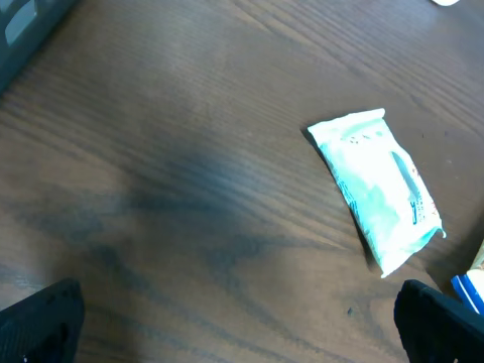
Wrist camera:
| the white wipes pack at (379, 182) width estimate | 6.0 centimeters |
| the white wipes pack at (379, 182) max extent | 11.9 centimeters |
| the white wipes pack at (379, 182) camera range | 24.4 centimeters |
